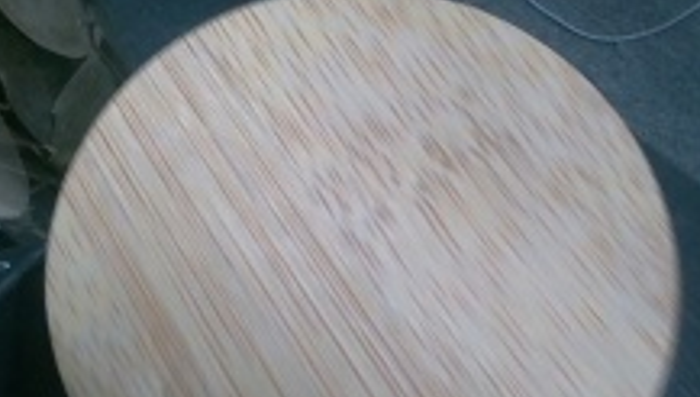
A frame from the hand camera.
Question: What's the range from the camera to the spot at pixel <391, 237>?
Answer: about 7 cm

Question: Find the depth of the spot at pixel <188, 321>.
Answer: about 7 cm

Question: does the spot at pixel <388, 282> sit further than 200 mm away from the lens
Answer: no

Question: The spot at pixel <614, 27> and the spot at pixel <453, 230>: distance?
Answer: about 140 cm

